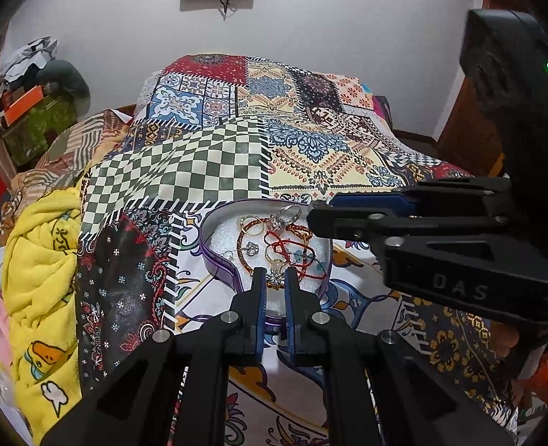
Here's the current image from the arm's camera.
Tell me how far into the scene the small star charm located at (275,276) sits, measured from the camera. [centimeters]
14.7 centimeters.
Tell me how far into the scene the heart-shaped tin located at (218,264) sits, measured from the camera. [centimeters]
14.4 centimeters.
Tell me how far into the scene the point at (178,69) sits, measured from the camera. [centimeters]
44.4 centimeters.
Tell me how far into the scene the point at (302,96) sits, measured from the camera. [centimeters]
54.0 centimeters.
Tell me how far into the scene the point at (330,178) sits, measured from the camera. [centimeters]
22.8 centimeters.
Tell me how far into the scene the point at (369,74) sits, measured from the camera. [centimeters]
122.0 centimeters.
